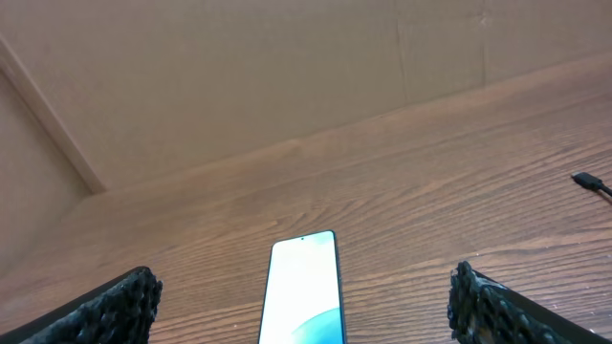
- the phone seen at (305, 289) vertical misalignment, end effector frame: down 0.158 meters
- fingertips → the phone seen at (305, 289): 0.215 meters
